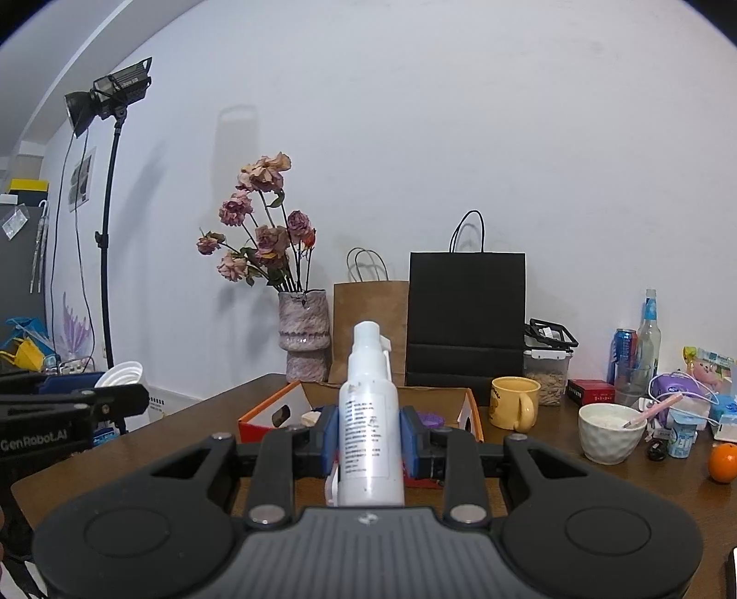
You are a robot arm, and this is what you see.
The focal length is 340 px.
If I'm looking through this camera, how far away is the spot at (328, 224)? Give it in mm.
886 mm
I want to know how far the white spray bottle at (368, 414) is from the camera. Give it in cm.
13.0 cm
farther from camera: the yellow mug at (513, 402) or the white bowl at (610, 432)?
The yellow mug
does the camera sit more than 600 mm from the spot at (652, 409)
No
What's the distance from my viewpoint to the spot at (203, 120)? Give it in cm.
99.5 cm
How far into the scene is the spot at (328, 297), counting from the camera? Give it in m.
0.907 m
